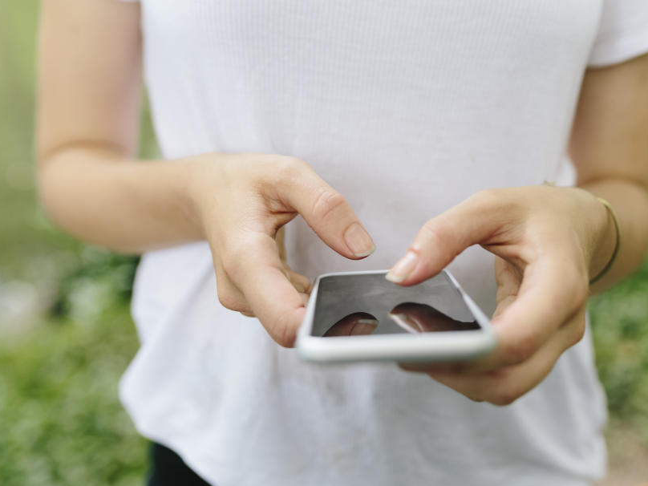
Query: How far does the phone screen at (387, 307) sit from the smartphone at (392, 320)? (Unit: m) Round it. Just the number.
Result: 0.01
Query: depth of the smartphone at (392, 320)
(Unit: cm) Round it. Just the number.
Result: 26
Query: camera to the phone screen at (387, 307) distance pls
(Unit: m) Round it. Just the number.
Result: 0.27
